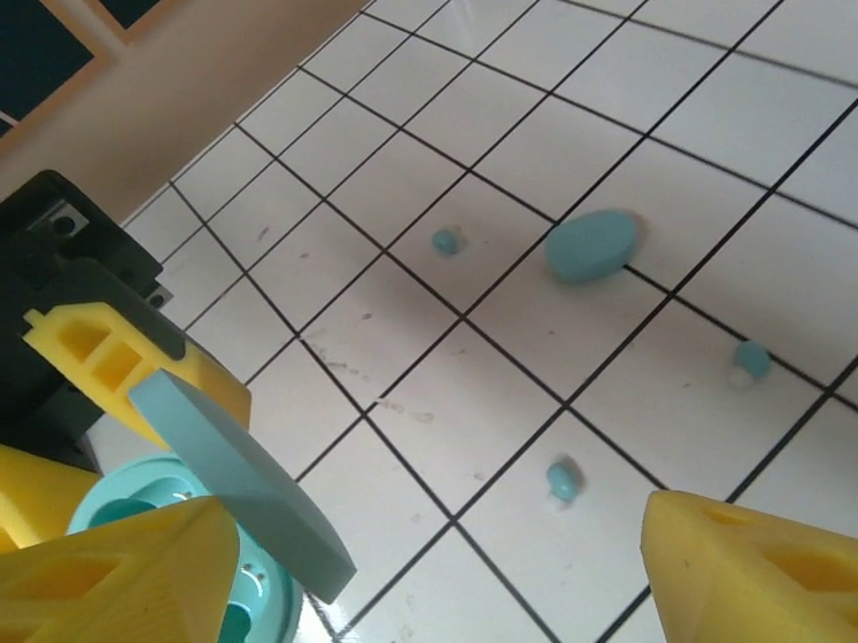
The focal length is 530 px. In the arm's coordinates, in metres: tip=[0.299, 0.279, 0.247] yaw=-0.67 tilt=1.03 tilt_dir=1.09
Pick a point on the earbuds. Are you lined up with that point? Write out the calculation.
Earbuds: at (563, 477)
Where the gripper would land if lowered straight down: (576, 601)
Error right in the picture ≈ 0.004 m
Error up in the picture ≈ 0.063 m
Picture right, in the arm's axes = (cos(yaw), sin(yaw)) = (cos(-0.67), sin(-0.67)) = (0.784, -0.621)
Picture up, in the arm's axes = (-sin(yaw), cos(yaw)) = (0.621, 0.784)
Move = error right × picture right + error up × picture up = 0.004 × (0.784, -0.621) + 0.063 × (0.621, 0.784) = (0.042, 0.047) m
New position = tip + move = (0.299, 0.279) + (0.042, 0.047) = (0.341, 0.326) m
Length of the move = √(0.042² + 0.047²) = 0.063 m
Lined up (within 0.02 m)? 0.063 ≥ 0.02, so no
